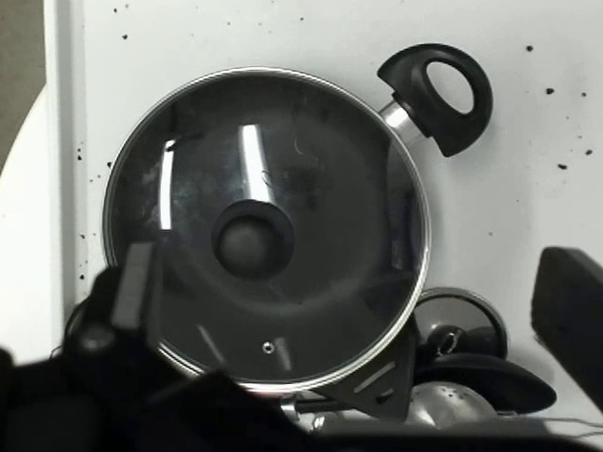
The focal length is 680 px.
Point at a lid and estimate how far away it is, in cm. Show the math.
Pixel: (336, 229)
Edges: (104, 231), (426, 231)
Apparent span = 426 - 104 = 322 px
Physical span ~ 24.7 cm
Depth = focal length * physical span / apparent span = 680 * 24.7 / 322 = 52.2 cm
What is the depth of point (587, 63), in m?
0.547
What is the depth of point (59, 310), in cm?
66.4
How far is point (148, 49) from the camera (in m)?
0.616
